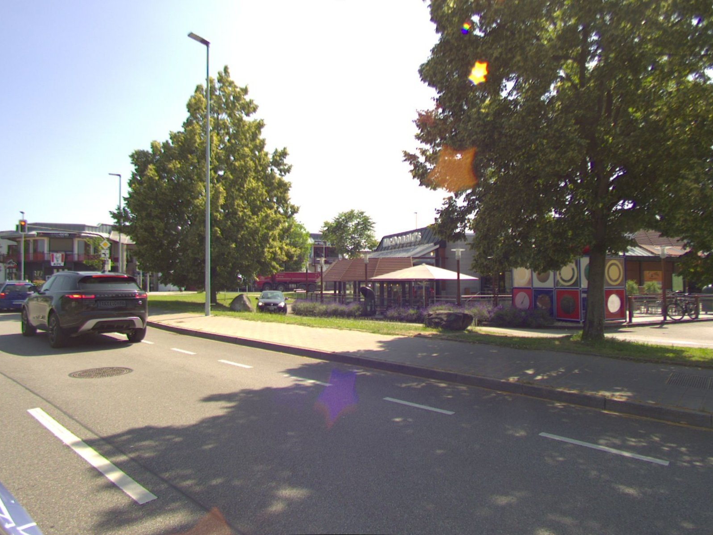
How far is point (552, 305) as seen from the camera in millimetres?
20066

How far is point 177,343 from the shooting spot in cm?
1105

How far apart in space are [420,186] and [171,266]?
16.2 m

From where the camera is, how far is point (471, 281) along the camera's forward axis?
90.9 ft

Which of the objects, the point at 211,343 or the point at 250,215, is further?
the point at 250,215

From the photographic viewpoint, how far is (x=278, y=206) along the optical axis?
88.9 ft

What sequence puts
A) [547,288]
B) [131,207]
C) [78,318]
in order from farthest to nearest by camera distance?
[131,207] > [547,288] > [78,318]

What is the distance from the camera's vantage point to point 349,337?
10787 millimetres

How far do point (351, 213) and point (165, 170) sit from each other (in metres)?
24.9

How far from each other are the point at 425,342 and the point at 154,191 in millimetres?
15620

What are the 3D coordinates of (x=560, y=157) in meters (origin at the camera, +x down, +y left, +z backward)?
(-1.77, -3.35, -7.42)

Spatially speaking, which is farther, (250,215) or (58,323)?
(250,215)

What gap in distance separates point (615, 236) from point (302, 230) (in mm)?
56200

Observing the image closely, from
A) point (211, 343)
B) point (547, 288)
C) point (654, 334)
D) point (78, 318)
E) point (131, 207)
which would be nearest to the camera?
point (78, 318)

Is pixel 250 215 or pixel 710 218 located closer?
pixel 710 218

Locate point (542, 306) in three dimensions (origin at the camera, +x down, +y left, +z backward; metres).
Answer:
(1.70, -8.28, -20.05)

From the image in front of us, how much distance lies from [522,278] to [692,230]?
11811mm

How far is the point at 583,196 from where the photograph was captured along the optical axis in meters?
10.1

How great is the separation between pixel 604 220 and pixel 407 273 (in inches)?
522

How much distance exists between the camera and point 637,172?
814 cm

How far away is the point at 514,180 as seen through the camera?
31.6ft

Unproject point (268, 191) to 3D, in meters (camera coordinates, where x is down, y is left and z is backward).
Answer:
(-3.93, 4.67, -23.37)

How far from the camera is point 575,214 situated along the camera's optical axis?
8676mm
